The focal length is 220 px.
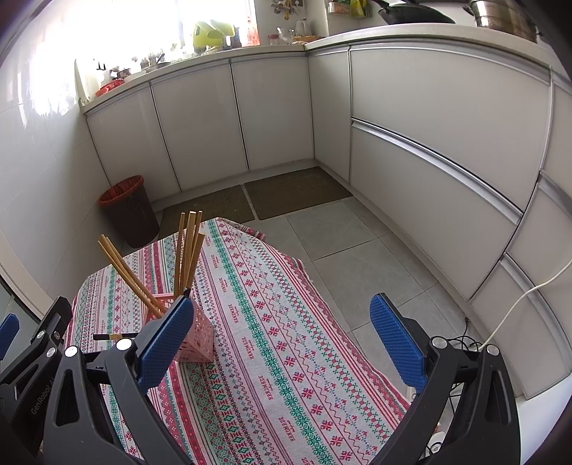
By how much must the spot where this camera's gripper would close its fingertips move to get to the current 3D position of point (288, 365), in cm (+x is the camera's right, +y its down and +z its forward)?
(0.8, 14.9, 15.2)

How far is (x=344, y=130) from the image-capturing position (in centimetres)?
84.9

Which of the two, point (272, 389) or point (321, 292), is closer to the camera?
point (272, 389)

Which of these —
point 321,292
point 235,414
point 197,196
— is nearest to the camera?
point 235,414

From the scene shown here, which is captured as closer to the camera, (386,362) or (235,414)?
(235,414)

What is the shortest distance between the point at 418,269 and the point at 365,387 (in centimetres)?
58.1

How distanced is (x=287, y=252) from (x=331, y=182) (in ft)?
1.814

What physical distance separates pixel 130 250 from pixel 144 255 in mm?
612

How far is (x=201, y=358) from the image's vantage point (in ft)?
0.904

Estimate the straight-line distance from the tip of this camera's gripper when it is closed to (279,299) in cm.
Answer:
25.2

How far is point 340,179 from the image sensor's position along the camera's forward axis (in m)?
1.099

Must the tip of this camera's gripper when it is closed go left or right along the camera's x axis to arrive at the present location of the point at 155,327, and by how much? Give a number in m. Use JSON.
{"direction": "left", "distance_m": 0.052}

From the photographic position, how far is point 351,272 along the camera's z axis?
0.714 metres

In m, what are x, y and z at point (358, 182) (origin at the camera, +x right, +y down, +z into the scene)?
(0.331, -0.235, 0.908)

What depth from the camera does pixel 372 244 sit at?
799 mm

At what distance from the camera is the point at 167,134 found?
2.947ft

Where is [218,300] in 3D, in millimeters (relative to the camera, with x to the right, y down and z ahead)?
(-116, 117, 380)

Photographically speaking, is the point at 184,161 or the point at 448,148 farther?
the point at 184,161

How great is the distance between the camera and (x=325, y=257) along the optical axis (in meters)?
0.777

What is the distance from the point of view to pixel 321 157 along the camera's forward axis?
1171 millimetres

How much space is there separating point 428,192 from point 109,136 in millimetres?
1373

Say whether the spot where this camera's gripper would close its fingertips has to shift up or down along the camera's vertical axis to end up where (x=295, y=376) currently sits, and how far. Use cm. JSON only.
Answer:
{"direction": "down", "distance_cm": 16.1}

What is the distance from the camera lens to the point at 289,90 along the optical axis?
95.3 cm

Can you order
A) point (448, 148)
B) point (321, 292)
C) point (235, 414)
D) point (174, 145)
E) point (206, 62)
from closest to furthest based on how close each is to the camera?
point (235, 414) < point (448, 148) < point (321, 292) < point (206, 62) < point (174, 145)

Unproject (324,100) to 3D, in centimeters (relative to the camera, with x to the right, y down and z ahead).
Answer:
(19.9, -65.5, 90.7)

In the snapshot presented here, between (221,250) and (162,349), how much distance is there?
42.1 cm

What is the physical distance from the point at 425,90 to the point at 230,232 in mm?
640
